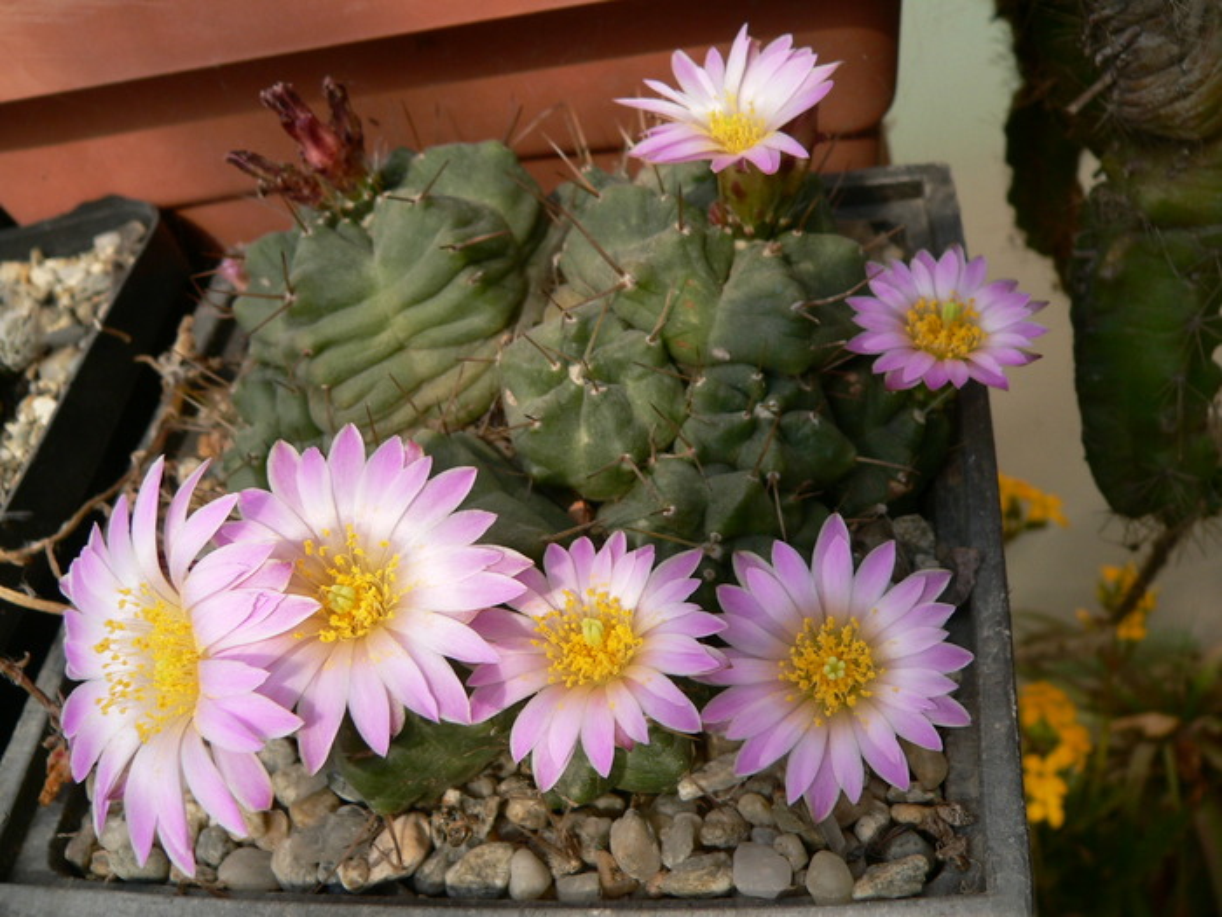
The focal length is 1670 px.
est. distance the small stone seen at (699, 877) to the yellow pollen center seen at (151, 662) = 0.084 metres
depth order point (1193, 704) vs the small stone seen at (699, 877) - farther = point (1193, 704)
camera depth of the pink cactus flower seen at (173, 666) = 0.219 metres
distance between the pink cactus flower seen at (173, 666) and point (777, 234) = 0.118 metres
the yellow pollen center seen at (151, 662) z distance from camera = 0.225 metres
